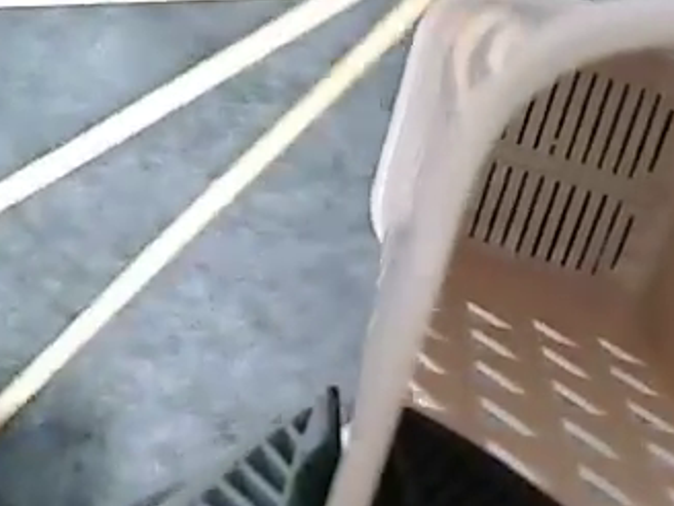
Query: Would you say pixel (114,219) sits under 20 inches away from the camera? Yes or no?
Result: yes
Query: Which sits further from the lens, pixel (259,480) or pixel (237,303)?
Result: pixel (237,303)
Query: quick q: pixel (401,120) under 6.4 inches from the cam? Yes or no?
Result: no
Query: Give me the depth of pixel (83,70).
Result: approx. 9.5 inches
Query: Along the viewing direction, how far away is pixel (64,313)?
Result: approx. 9.9 inches
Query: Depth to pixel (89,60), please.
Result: approx. 9.5 inches
